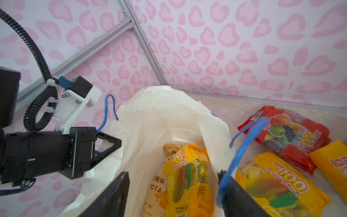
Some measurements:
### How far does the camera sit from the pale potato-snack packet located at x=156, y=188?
Approx. 350 mm

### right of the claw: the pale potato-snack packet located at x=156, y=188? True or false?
False

